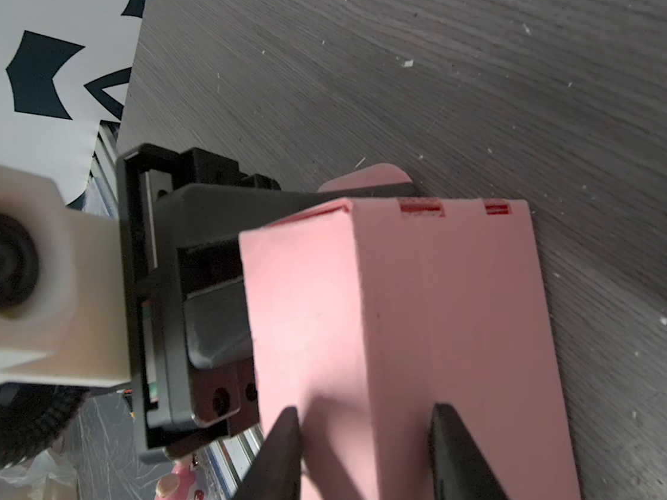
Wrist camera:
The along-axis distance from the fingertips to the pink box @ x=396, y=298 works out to 11 millimetres.
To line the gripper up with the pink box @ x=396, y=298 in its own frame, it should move 8 millimetres right and 26 millimetres up.
